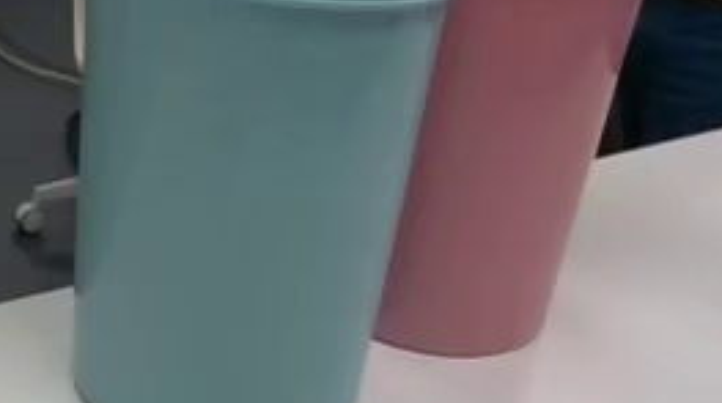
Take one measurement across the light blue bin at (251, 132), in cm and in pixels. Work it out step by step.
True size ≈ 13.2 cm
Edges: (84, 147), (394, 222)
Size in the image = √((394 - 84)² + (222 - 147)²) = 319 px
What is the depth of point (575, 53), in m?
0.503
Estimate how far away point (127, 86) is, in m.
0.400
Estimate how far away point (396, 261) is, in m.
0.559
